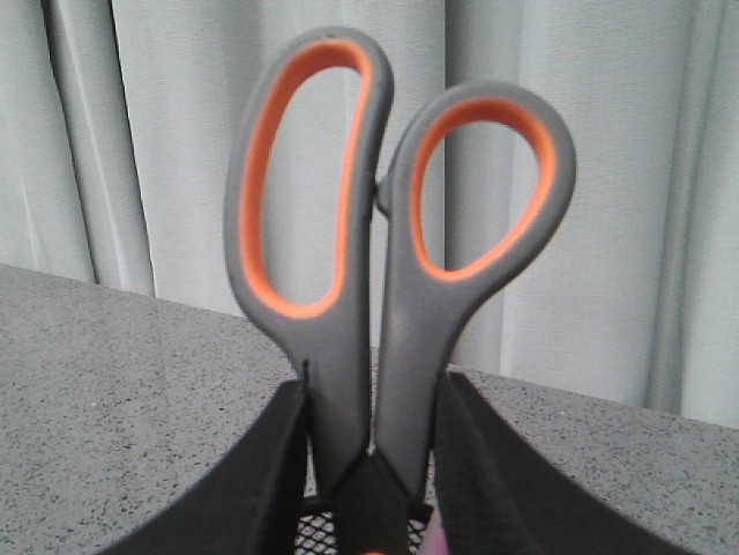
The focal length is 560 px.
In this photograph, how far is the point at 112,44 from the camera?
44.2cm

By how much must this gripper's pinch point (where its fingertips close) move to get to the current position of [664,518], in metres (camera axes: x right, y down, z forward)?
(0.139, 0.090, 0.157)

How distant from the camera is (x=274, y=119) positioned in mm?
110

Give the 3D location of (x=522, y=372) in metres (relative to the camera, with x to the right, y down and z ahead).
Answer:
(0.102, 0.073, 0.387)

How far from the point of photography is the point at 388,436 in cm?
10.6

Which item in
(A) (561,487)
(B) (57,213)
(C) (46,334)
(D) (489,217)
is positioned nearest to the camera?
(A) (561,487)

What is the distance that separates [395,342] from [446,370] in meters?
0.01

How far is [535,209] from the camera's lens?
107 millimetres

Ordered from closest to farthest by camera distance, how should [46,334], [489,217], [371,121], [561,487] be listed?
[561,487] → [371,121] → [489,217] → [46,334]

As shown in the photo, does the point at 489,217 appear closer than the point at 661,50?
No

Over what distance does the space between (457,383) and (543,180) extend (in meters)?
0.04

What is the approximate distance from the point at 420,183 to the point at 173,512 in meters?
0.07

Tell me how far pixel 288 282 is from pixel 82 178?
208 millimetres

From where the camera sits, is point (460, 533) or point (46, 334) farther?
point (46, 334)

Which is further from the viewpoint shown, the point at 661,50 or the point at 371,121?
the point at 661,50

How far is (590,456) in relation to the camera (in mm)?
316

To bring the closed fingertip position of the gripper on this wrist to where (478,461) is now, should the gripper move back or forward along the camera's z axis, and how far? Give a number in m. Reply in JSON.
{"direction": "back", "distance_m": 0.037}

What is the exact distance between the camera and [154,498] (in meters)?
0.28

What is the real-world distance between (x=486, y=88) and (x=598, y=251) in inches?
10.43

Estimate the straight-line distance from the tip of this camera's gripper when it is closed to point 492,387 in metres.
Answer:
0.28

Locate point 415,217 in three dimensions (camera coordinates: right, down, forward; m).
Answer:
(0.008, -0.009, 0.108)

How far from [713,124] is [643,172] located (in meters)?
0.04

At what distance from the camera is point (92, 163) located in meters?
0.49

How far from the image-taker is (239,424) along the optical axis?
1.107ft

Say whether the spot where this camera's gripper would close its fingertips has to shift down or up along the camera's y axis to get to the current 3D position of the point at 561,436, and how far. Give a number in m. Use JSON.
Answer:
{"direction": "down", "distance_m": 0.067}

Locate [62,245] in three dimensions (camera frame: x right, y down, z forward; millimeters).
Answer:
(-287, -18, 527)

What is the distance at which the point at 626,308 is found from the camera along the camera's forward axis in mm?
354
